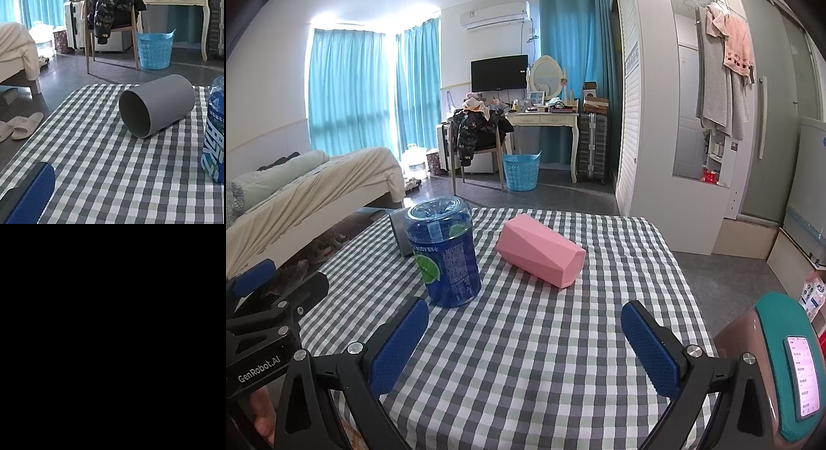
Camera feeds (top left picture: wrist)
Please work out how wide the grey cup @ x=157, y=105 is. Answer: 6.7 centimetres
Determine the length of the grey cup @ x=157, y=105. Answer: 11.8 centimetres
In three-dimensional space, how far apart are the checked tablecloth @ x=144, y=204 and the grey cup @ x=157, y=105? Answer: 13.1 centimetres
